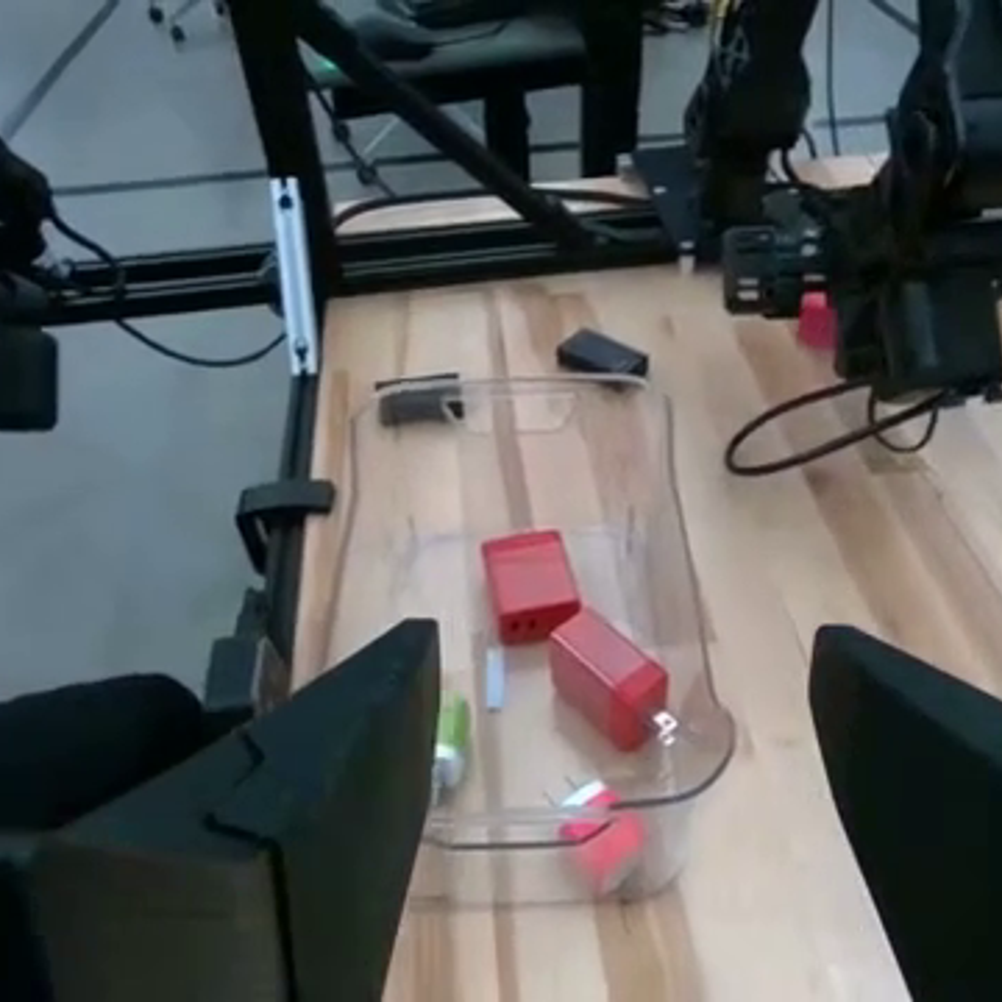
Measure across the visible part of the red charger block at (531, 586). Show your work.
Actual size ~ 4.5 cm
Edges: (491, 596), (573, 576)
Size in the image = sqrt((573 - 491)**2 + (596 - 576)**2) = 84 px
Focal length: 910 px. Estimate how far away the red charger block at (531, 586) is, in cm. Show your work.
Distance = focal length * actual size / size in the image = 910 * 4.5 / 84 = 48.8 cm
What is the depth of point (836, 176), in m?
0.895
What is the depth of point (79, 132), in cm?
333.2
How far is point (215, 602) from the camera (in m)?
1.704
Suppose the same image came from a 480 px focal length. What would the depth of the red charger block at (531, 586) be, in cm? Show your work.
Distance = focal length * actual size / size in the image = 480 * 4.5 / 84 = 25.7 cm
